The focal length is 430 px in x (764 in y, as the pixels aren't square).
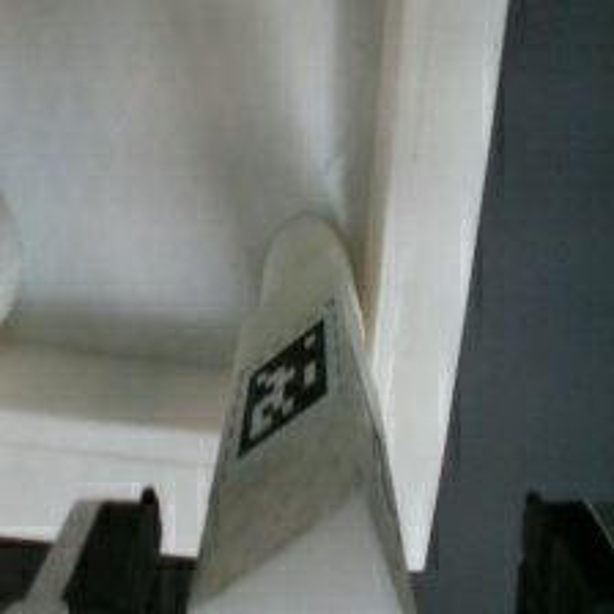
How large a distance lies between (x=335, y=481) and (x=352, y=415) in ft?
0.03

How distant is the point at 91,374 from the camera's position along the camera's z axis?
0.15 meters

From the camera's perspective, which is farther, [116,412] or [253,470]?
[116,412]

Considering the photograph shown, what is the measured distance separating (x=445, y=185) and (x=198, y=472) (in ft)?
0.30

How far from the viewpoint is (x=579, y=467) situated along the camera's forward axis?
18.1 centimetres

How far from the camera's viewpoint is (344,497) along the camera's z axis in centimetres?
6.7

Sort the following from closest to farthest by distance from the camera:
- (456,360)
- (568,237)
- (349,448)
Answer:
(349,448) → (456,360) → (568,237)

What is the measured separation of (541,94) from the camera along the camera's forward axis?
147 millimetres

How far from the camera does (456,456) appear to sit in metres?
0.18

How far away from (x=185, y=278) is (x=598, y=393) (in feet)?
0.53

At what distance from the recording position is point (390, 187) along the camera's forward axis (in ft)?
0.40

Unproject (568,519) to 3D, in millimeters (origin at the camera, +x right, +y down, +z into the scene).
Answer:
(46, 22, 78)

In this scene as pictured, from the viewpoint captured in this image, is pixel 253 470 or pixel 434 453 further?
pixel 434 453

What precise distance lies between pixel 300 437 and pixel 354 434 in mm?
12

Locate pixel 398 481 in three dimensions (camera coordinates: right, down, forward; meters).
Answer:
(0.029, 0.033, 0.143)

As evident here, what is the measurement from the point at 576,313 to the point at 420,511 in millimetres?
77

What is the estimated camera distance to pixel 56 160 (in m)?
0.14

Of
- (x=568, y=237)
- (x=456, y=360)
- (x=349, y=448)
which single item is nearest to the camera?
(x=349, y=448)

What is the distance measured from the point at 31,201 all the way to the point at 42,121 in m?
0.02

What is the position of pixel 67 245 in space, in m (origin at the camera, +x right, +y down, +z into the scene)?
(-0.083, -0.011, 0.149)

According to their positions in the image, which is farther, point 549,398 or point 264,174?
point 549,398

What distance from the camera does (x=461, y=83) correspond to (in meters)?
0.12

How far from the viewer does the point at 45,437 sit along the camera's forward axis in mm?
136
